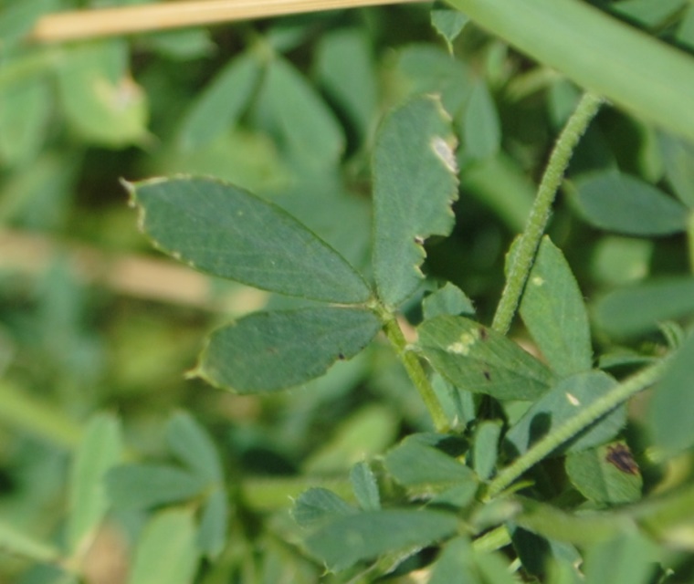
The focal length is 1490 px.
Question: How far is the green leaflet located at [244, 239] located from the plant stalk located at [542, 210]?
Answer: approximately 1.0 inches

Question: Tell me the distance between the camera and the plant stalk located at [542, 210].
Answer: approximately 5.2 inches

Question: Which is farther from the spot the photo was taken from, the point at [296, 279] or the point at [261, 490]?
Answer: the point at [261, 490]

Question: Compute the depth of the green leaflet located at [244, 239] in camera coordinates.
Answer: approximately 5.2 inches

